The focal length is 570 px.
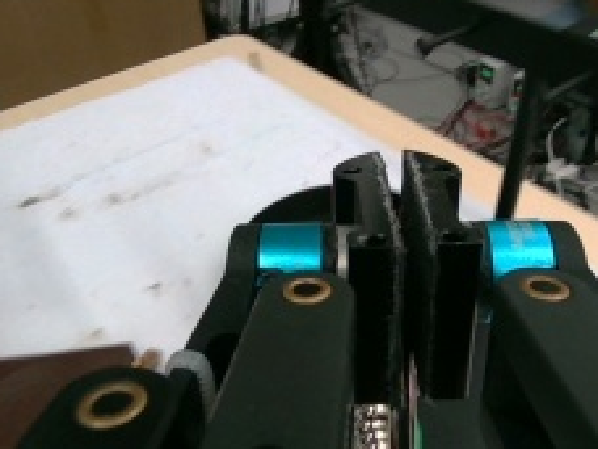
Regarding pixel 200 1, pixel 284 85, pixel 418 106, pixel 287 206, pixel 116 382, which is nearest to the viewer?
pixel 116 382

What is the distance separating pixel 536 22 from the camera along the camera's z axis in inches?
10.00

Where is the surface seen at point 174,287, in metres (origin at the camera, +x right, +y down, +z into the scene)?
(-0.087, 0.045, 0.412)

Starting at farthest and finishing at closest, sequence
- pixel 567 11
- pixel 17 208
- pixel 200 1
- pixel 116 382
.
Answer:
1. pixel 567 11
2. pixel 200 1
3. pixel 17 208
4. pixel 116 382

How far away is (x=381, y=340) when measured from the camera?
87mm

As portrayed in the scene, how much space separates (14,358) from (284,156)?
28.1cm

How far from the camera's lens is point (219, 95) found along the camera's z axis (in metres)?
0.629

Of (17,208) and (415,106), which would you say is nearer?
(17,208)

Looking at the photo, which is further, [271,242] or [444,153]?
[444,153]

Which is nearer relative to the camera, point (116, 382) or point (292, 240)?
point (116, 382)

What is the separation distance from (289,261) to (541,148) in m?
1.641

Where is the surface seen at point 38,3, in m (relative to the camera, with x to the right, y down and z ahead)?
(-0.766, -0.651, 1.754)

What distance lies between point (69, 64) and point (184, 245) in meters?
1.667

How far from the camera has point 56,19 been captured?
1.805m

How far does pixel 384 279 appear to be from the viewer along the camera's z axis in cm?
8.5

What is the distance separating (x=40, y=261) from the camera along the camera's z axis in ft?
1.457

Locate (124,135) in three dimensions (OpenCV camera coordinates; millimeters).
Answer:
(-170, -87, 576)

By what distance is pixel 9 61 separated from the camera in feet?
5.875

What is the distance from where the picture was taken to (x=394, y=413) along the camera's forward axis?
9.2 cm

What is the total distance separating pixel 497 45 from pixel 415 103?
65.98 inches

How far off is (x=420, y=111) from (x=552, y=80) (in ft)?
5.404

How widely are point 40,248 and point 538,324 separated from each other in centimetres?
45.2

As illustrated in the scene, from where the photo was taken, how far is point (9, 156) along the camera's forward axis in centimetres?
56.2
